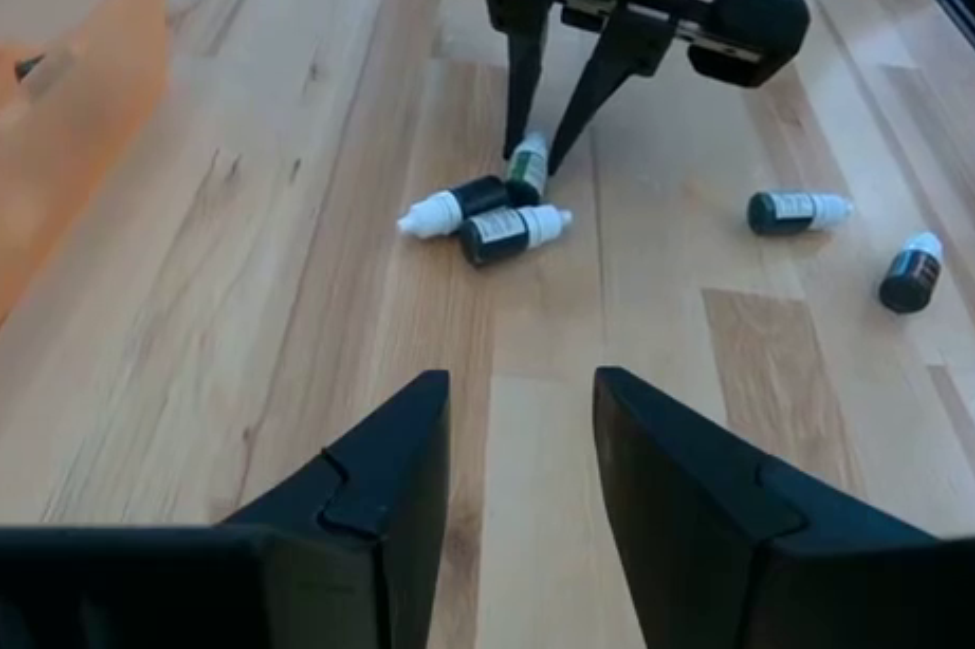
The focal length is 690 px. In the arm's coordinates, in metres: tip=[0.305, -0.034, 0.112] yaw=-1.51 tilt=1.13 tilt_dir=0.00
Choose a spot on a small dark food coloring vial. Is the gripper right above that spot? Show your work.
Small dark food coloring vial: at (914, 269)
Where the gripper would land: (449, 641)
Error right in the image ≈ 0.193 m
Error up in the image ≈ 0.145 m
Image right, in the arm's axes = (cos(yaw), sin(yaw)) = (cos(-1.51), sin(-1.51)) = (0.061, -0.998)
Image up, in the arm's axes = (-sin(yaw), cos(yaw)) = (0.998, 0.061)
Move = error right × image right + error up × image up = 0.193 × (0.061, -0.998) + 0.145 × (0.998, 0.061) = (0.156, -0.184) m
Goal = tip + move = (0.305, -0.034) + (0.156, -0.184) = (0.461, -0.218) m
Length of the move = √(0.156² + (-0.184)²) = 0.241 m
Lined up (within 0.02 m)? 0.241 ≥ 0.02, so no
